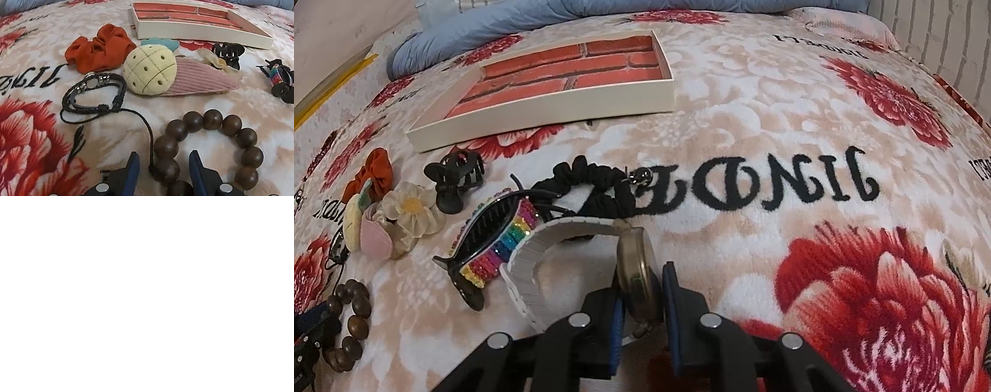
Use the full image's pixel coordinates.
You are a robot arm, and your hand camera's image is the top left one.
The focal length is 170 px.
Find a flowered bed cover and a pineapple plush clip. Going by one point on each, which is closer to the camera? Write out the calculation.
Flowered bed cover: at (286, 159), depth ≈ 12.3 cm
Pineapple plush clip: at (150, 70), depth ≈ 15.5 cm
Depths: 12.3 < 15.5
Closer to the camera: flowered bed cover
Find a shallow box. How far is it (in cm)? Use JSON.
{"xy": [202, 35], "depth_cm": 29.1}
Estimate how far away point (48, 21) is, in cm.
37.5
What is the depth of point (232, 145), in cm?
14.1
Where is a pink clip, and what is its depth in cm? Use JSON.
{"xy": [205, 78], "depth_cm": 17.5}
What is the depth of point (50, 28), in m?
0.32
